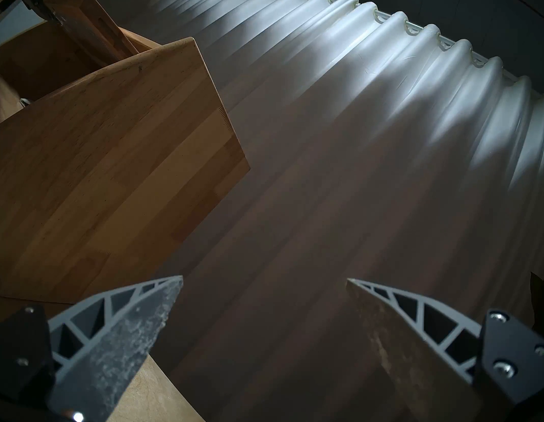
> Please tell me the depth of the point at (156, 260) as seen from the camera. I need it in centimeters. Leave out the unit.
47.2
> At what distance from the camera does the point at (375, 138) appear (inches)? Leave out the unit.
44.5
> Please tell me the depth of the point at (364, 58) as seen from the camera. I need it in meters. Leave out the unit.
1.353
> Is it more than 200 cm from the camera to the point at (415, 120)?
no
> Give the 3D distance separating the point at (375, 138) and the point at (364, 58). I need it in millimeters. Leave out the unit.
592
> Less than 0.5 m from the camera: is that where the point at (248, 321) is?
no
